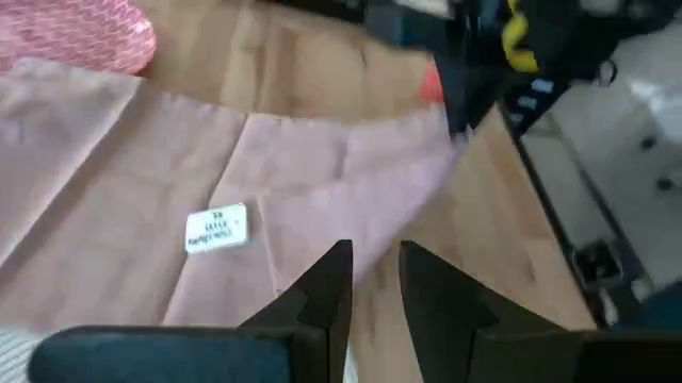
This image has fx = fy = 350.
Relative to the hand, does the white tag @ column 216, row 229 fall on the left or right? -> With respect to the fingers, the white tag @ column 216, row 229 is located on the left.
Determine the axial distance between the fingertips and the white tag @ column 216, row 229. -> Counting only the direction the gripper points, the white tag @ column 216, row 229 is ahead of the jaw tips by 15.7cm.
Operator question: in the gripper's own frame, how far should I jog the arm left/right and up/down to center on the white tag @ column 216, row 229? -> Aligning the claw with the white tag @ column 216, row 229 in the end effector's frame takes 11.4cm left and 6.7cm down.
